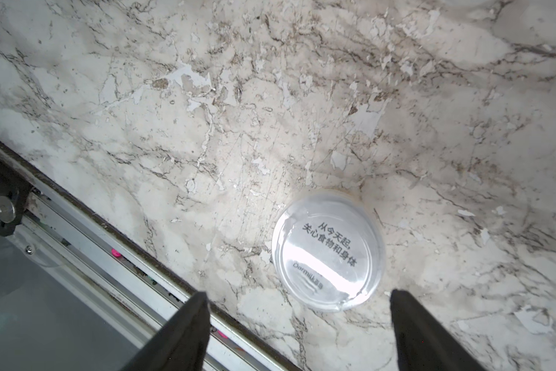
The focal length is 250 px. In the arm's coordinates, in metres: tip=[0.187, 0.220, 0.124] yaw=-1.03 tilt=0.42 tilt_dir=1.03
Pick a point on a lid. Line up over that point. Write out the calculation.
Lid: pixel (328, 244)
Where the gripper would land: (316, 243)
Error right in the image ≈ 0.008 m
Error up in the image ≈ 0.000 m
Image right, in the arm's axes = (cos(yaw), sin(yaw)) = (cos(-1.03), sin(-1.03)) = (0.515, -0.857)
Image up, in the arm's axes = (-sin(yaw), cos(yaw)) = (0.857, 0.515)
Move = error right · image right + error up · image up = 0.008 · (0.515, -0.857) + 0.000 · (0.857, 0.515) = (0.004, -0.007) m
Target = tip + move = (0.187, 0.220) + (0.004, -0.007) = (0.191, 0.213) m
Length of the move = √(0.004² + (-0.007)²) = 0.008 m
Lined up before moving (within 0.02 m)? 0.008 < 0.02, so yes
